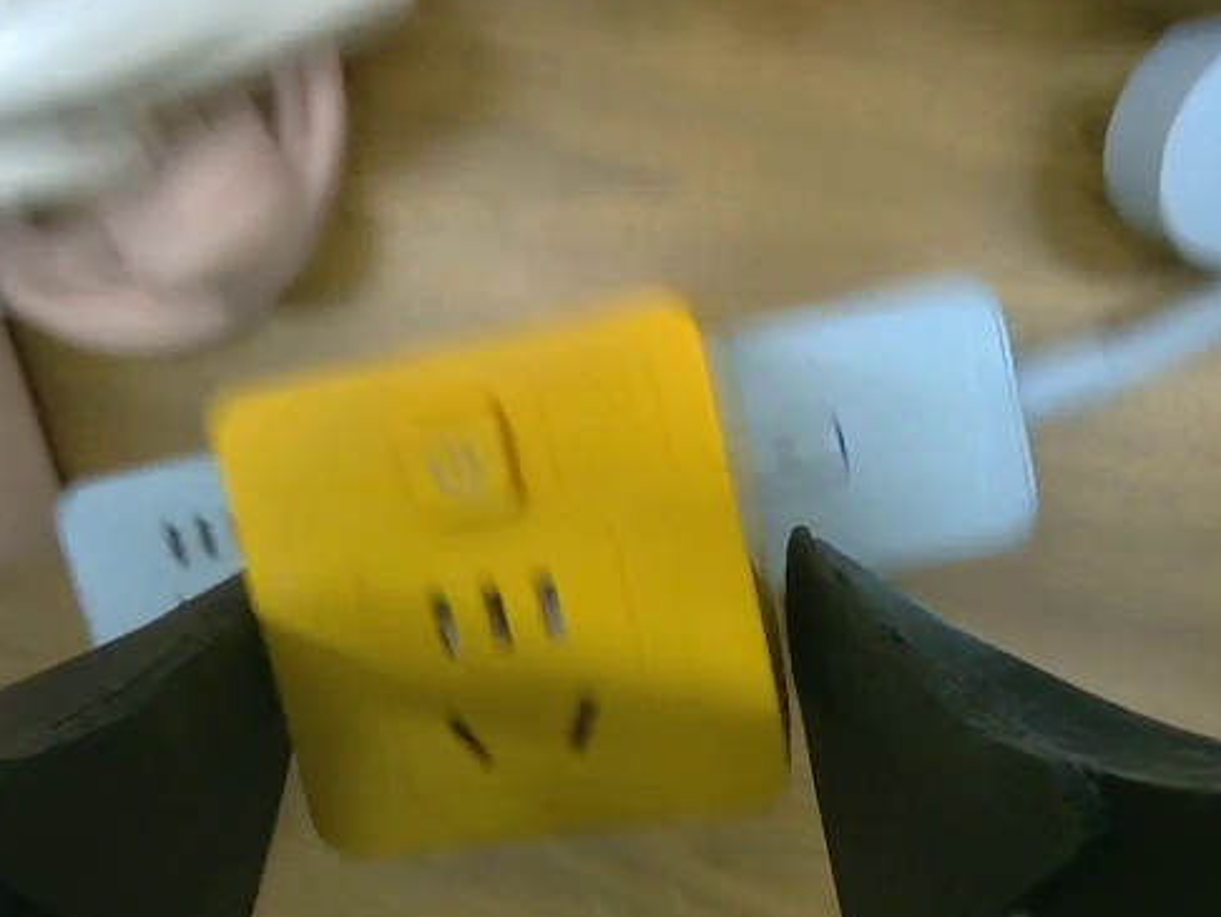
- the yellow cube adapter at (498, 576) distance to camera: 0.111m
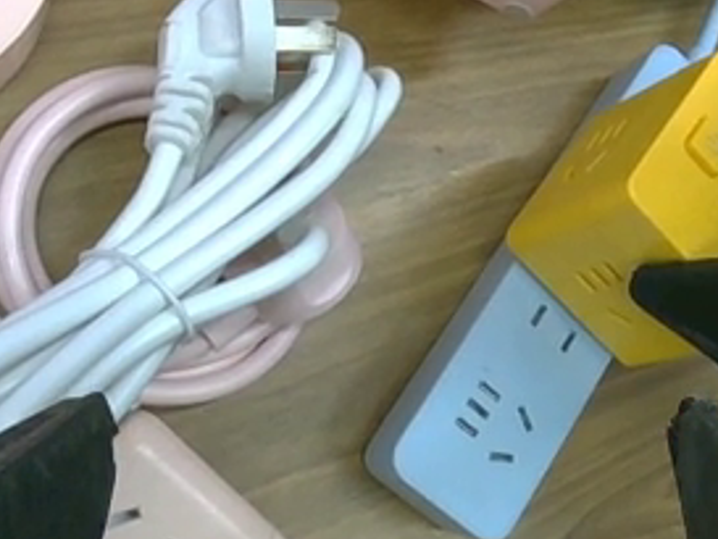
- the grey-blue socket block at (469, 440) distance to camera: 0.290m
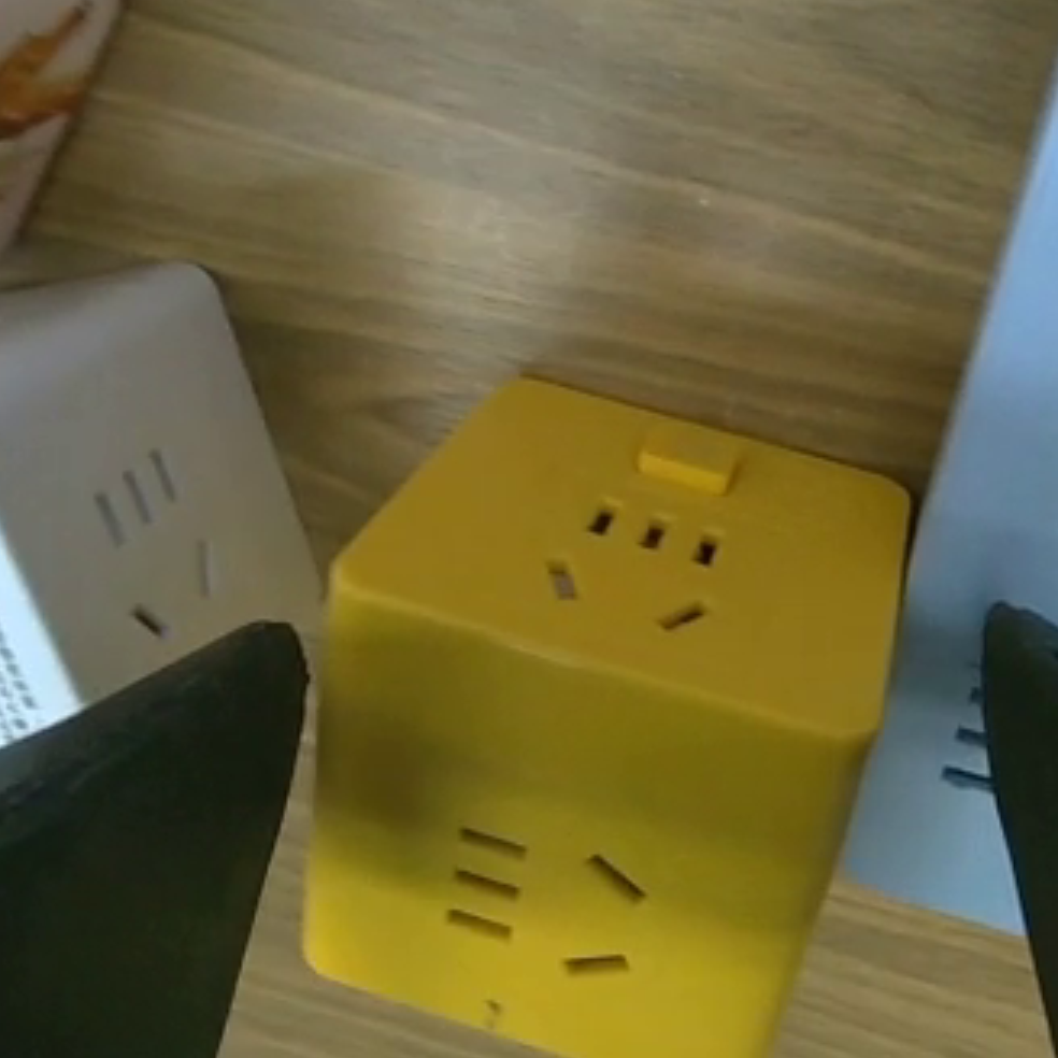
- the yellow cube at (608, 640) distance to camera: 0.129m
